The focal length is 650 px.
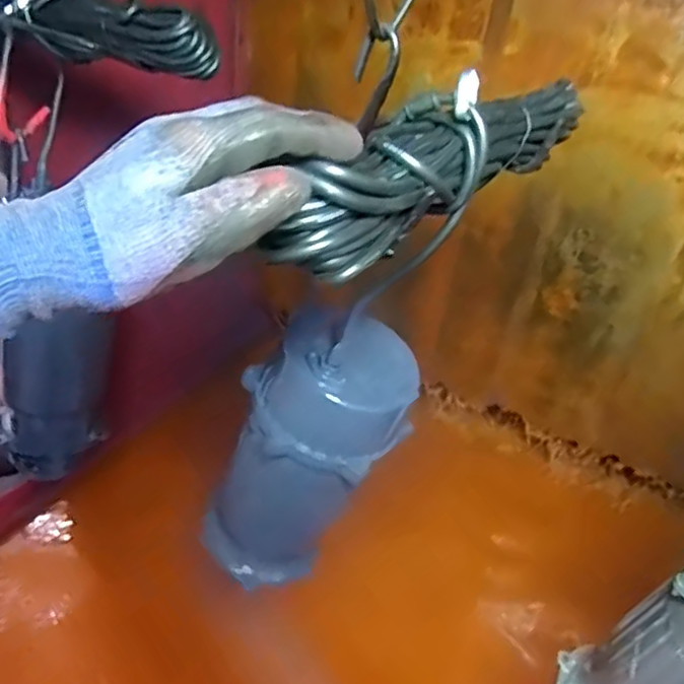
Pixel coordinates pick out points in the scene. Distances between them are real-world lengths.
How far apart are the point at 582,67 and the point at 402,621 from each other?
1.405 meters

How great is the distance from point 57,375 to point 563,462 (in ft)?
4.182

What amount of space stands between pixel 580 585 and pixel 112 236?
1.623 meters

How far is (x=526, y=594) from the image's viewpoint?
1.640 meters

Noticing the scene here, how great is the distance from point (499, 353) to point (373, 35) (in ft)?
3.524

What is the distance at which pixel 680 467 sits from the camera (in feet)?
4.559

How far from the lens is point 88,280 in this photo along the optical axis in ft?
0.910

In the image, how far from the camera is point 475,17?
1.137 metres

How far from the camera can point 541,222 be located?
1248mm

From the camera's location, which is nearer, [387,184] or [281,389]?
[387,184]

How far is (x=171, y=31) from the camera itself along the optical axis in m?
0.624

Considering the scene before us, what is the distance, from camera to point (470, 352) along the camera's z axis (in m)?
1.483

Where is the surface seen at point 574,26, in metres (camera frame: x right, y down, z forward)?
(0.382, -0.517, 1.070)

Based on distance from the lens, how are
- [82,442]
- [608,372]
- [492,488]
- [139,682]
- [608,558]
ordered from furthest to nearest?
[492,488] → [608,558] → [608,372] → [139,682] → [82,442]

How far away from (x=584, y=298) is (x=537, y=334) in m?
0.130

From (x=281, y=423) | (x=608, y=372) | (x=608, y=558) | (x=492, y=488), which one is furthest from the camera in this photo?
(x=492, y=488)

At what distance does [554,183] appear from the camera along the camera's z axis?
3.955 feet

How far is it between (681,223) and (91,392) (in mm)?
987

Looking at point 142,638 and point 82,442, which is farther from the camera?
point 142,638

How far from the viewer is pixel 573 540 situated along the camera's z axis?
1.634m

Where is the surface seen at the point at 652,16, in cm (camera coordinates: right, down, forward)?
(48.1, -50.5, 101.3)

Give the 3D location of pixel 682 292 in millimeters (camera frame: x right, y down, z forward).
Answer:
(609, -88, 1166)

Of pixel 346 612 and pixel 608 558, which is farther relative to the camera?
pixel 346 612
